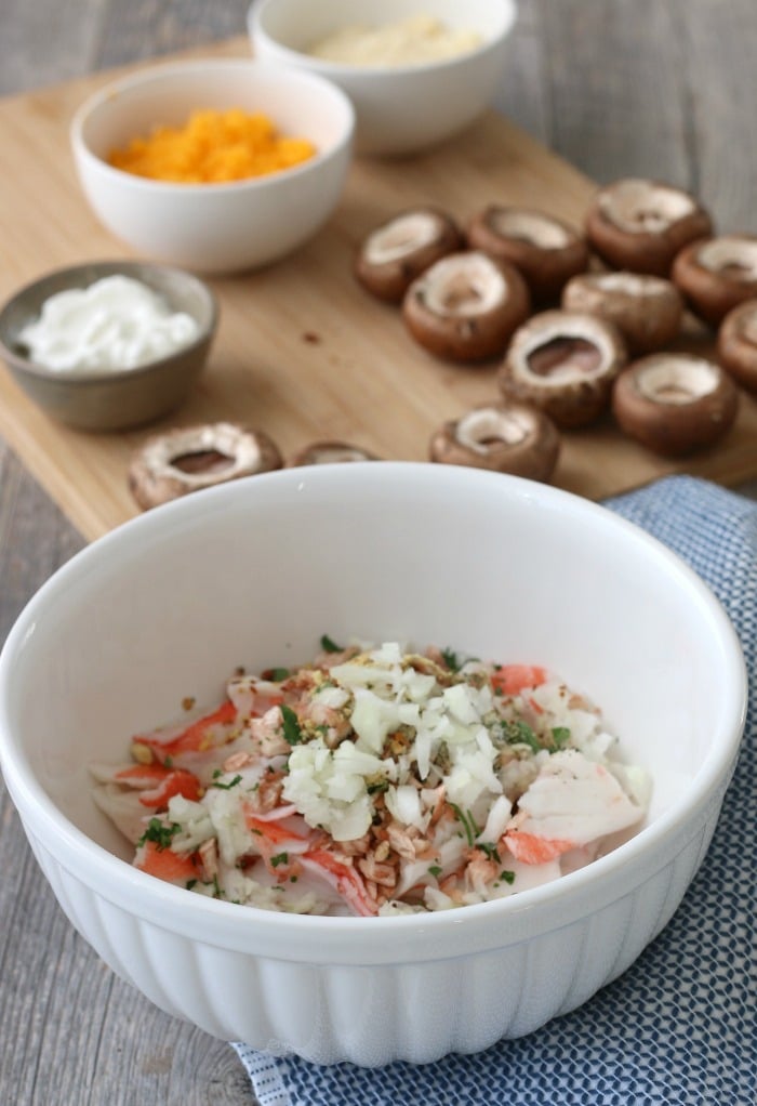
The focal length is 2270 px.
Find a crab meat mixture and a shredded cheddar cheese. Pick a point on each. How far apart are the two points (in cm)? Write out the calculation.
Crab meat mixture: pixel (379, 788), depth: about 61.6 cm
Shredded cheddar cheese: pixel (212, 149), depth: about 88.8 cm
Offset across the image: about 23.1 cm
Depth offset = 88.8 - 61.6 = 27.2 cm
Total distance = sqrt(offset across the image^2 + depth offset^2) = sqrt(23.1^2 + 27.2^2) = 35.7 cm
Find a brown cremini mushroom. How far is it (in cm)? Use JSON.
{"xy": [198, 460], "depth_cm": 77.0}
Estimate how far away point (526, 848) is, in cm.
60.9
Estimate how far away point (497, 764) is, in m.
0.625
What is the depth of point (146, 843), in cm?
62.4
